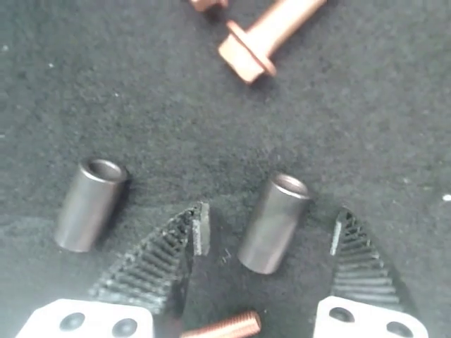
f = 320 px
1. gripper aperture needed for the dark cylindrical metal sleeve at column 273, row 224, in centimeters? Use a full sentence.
The estimated width of the dark cylindrical metal sleeve at column 273, row 224 is 1.7 cm.
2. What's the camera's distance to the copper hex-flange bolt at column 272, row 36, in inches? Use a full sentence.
From where the picture was taken, the copper hex-flange bolt at column 272, row 36 is about 4.0 in away.
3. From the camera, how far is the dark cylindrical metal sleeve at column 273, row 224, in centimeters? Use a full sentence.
The distance between the lens and the dark cylindrical metal sleeve at column 273, row 224 is 11.8 cm.
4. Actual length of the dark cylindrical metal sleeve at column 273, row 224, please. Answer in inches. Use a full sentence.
The real-world length of the dark cylindrical metal sleeve at column 273, row 224 comes to approximately 1.6 in.
